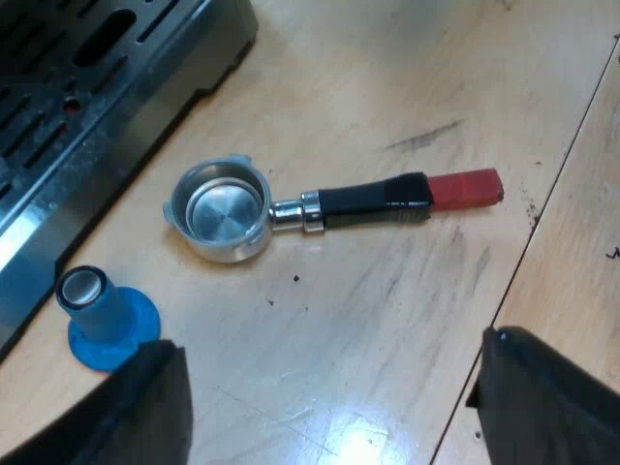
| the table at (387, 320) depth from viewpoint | 35.9 cm |
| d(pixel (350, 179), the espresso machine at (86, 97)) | 17.5 cm |
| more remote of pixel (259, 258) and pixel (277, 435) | Pixel (259, 258) |
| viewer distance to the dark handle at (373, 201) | 37.1 cm |
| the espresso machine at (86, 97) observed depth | 35.7 cm |
